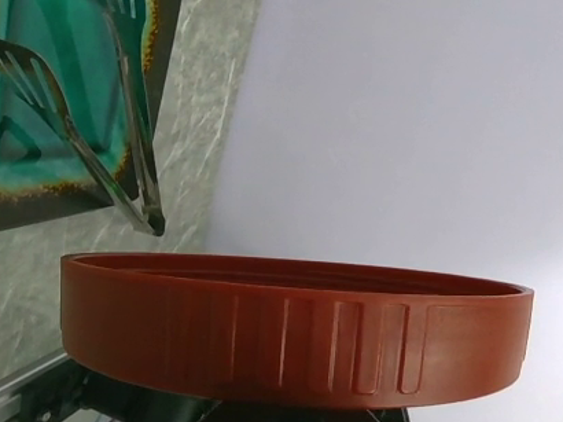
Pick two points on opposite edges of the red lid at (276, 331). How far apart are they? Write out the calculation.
Actual size ~ 9.8 cm
Endpoints: (61, 314), (525, 351)
Apparent size = sqrt((525 - 61)**2 + (351 - 314)**2) = 465 px
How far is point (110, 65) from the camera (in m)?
0.423
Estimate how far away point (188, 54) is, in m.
0.560
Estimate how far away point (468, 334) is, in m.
0.096
